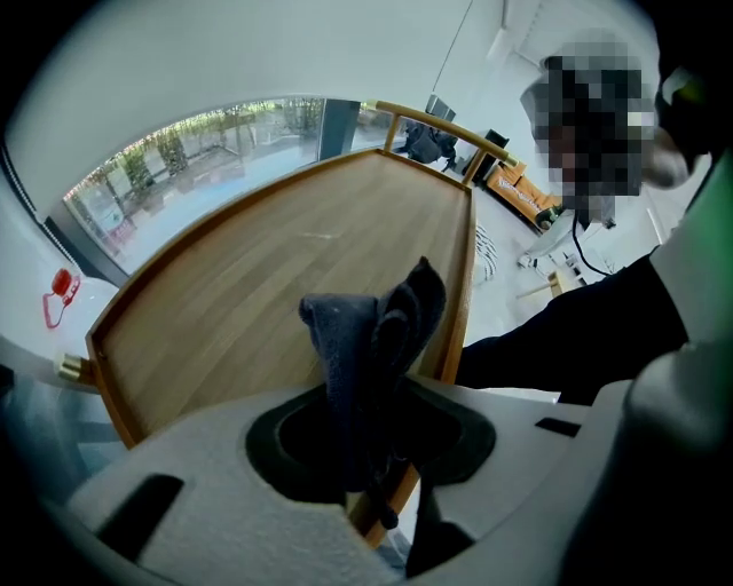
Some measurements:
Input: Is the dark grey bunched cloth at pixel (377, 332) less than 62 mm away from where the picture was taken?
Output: No
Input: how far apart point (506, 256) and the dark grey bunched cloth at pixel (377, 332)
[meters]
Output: About 2.298 m
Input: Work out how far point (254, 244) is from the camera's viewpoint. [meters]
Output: About 0.163 m
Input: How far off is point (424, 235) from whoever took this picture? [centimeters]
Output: About 23.6 cm
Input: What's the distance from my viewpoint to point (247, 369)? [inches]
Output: About 4.2 in
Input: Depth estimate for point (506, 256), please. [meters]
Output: About 1.671 m
